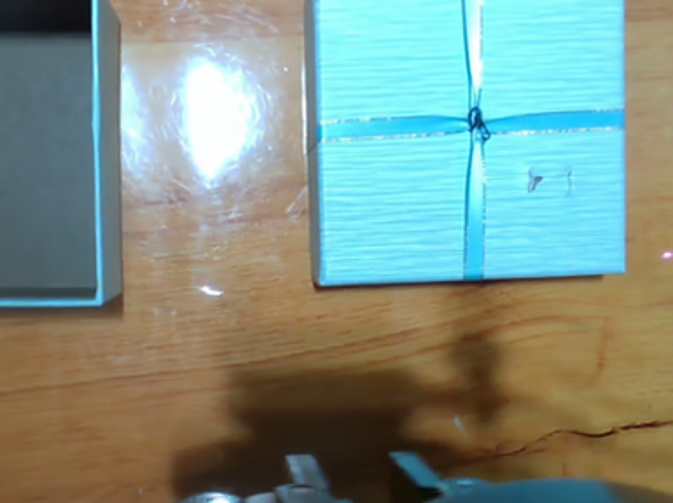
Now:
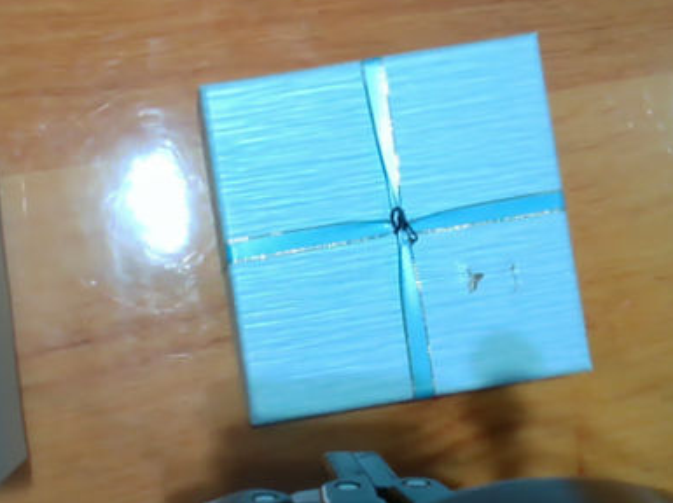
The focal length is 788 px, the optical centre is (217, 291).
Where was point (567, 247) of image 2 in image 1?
[621, 161]
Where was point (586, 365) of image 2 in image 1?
[620, 269]
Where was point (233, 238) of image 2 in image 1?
[325, 119]
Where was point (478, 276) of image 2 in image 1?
[537, 179]
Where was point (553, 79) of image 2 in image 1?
[632, 11]
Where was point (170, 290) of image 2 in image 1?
[258, 163]
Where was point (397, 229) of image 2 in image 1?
[472, 128]
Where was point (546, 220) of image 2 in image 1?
[605, 136]
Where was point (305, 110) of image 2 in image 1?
[404, 11]
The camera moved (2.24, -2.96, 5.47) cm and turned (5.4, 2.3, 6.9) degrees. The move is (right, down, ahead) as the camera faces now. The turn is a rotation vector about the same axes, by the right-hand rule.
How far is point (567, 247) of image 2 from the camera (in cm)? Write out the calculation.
Same point in image 1: (621, 161)
Lens distortion: small
Corrected for the turn = (621, 161) rotated by (-5.4, -2.3, -6.9) degrees = (563, 194)
Parallax in y = 194 - 247 = -53 px
Pixels from centre = 194 - 291 = -97 px
Depth = (focal length × move down - pixels from centre × move ahead) / parallax = (788 × (-2.96) - (-97) × 5.47) / (-53) = (-2332.48 - (-530.59)) / (-53) = -1801.89 / (-53) = 34.0 cm
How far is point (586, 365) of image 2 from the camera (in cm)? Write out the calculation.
Same point in image 1: (620, 269)
Lens distortion: small
Corrected for the turn = (620, 269) rotated by (-5.4, -2.3, -6.9) degrees = (580, 297)
Parallax in y = 297 - 365 = -68 px
Pixels from centre = 297 - 291 = 6 px
Depth = (focal length × move down - pixels from centre × move ahead) / parallax = (788 × (-2.96) - 6 × 5.47) / (-68) = (-2332.48 - 32.82) / (-68) = -2365.3 / (-68) = 34.8 cm
